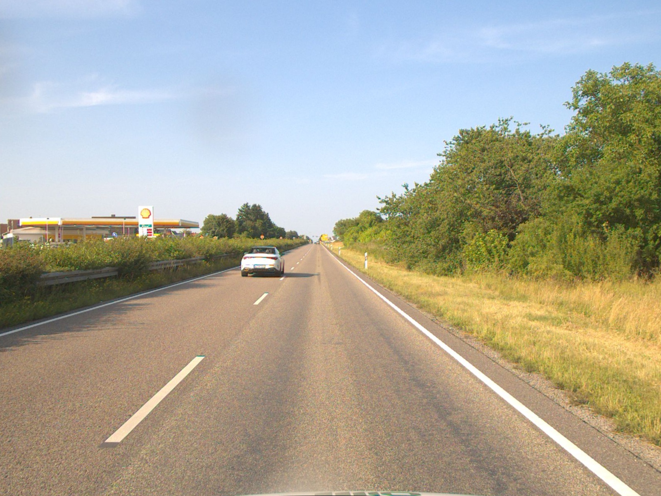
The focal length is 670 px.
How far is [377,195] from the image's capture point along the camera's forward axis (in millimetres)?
49039

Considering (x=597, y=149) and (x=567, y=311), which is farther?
(x=597, y=149)

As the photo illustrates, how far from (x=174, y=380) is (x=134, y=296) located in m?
12.2

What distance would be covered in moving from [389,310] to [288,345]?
19.4ft

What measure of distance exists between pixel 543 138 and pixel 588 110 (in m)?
11.2

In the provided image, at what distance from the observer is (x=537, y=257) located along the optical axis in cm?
2940

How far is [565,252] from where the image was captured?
28215mm

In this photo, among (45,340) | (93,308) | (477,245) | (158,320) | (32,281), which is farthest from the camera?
(477,245)

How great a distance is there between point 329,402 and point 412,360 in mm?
2648

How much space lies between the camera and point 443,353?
31.6 feet

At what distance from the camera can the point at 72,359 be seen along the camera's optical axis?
892 centimetres

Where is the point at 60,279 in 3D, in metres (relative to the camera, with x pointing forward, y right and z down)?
(16.58, -6.70, 0.74)

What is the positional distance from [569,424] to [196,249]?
33066 mm

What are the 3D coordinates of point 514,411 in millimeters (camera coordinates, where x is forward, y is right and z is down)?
(6199, 1708, 1447)

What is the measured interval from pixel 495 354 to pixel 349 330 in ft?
9.69

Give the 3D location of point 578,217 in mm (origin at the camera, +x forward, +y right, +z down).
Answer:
(30008, 11169, -1327)

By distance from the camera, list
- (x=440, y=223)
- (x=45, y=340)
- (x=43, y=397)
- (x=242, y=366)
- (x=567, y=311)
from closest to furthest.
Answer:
(x=43, y=397)
(x=242, y=366)
(x=45, y=340)
(x=567, y=311)
(x=440, y=223)

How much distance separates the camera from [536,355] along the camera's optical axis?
937 cm

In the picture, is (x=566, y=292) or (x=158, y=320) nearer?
(x=158, y=320)

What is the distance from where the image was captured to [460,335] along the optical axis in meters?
12.1

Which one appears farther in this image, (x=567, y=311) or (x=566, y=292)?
(x=566, y=292)

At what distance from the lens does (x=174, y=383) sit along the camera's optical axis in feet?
24.3

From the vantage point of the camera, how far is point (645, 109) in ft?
108
